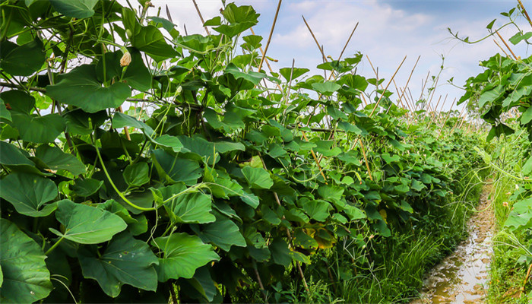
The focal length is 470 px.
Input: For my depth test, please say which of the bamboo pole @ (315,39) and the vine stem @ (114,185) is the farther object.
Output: The bamboo pole
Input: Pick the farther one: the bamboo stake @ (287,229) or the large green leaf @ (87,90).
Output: The bamboo stake
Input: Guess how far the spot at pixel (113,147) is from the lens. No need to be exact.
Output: 1.8 m
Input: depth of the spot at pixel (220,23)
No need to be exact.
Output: 2.1 m
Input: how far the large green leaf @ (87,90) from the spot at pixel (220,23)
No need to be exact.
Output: 0.7 m
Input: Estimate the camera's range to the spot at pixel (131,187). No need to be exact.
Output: 1.7 m
